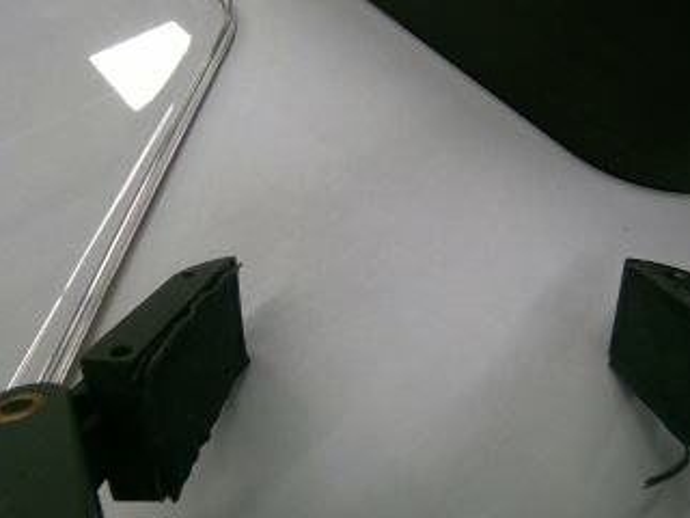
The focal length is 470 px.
lens-to-point at (167, 331) distance ... 6.6 centimeters
the point at (512, 108) depth ... 13.0 centimeters
the point at (3, 89) vs the point at (468, 478) closest ... The point at (468, 478)
camera depth of the point at (505, 456) ... 8.9 centimeters
the point at (91, 238) distance from viewpoint ... 12.1 centimeters
distance the point at (167, 331) to the point at (468, 478) ... 6.2 centimeters
depth to the point at (561, 288) ... 10.4 centimeters
distance between the point at (561, 288) and the point at (512, 108) ... 5.6 centimeters
